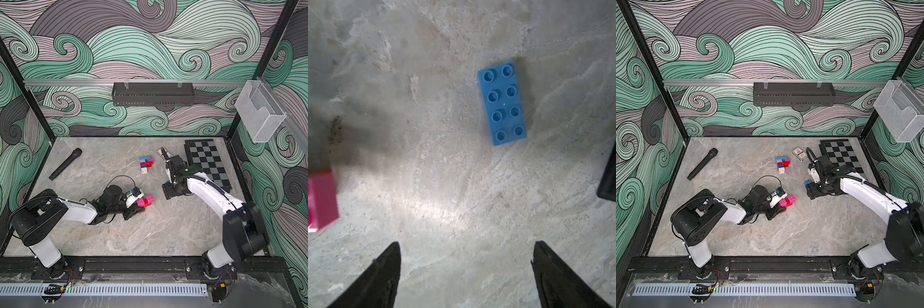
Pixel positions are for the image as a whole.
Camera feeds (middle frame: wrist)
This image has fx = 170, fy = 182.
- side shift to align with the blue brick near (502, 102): Right by 3.2 cm
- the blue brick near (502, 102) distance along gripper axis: 8.9 cm
